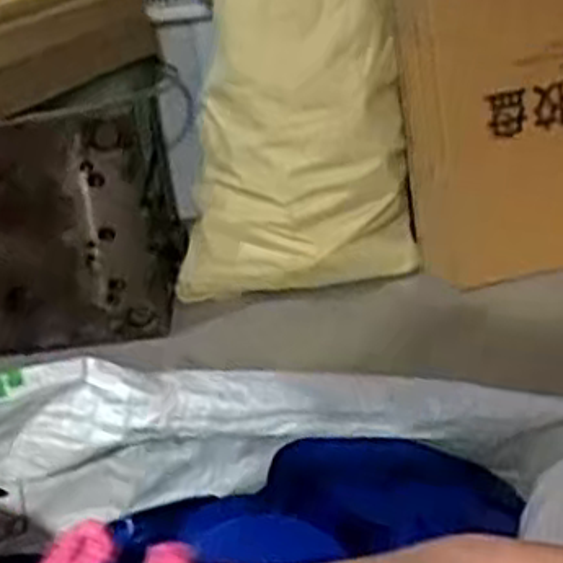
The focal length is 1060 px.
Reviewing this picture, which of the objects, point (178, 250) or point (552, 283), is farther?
point (178, 250)

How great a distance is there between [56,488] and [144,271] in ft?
2.36

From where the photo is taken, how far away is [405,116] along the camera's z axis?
1834 mm

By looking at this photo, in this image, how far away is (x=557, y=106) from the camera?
5.783 ft

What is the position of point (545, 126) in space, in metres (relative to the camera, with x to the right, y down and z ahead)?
(0.445, -0.261, 1.776)

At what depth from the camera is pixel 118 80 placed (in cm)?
193.2

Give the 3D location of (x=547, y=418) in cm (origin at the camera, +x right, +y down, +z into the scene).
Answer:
(28.0, 14.4, 111.5)

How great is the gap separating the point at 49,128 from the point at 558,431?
934 mm

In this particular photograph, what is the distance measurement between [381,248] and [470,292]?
0.689 ft

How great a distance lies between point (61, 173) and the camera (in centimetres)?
170.8

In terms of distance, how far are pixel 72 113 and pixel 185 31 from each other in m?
0.52

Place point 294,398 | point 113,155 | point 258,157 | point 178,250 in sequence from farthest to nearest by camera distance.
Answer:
point 178,250 → point 258,157 → point 113,155 → point 294,398

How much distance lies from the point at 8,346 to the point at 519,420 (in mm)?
1050

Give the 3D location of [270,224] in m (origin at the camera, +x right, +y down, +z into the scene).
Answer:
(-0.020, -0.099, 1.837)

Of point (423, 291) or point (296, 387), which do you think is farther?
point (423, 291)

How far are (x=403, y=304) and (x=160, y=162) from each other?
63.9 centimetres

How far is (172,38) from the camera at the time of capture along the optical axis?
2.08 m

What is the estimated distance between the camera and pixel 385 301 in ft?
5.76

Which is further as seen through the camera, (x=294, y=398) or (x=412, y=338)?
(x=412, y=338)

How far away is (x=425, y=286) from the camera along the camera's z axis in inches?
68.55

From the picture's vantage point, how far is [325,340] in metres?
1.79

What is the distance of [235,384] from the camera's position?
1.00 m

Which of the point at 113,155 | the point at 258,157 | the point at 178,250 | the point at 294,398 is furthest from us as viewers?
the point at 178,250
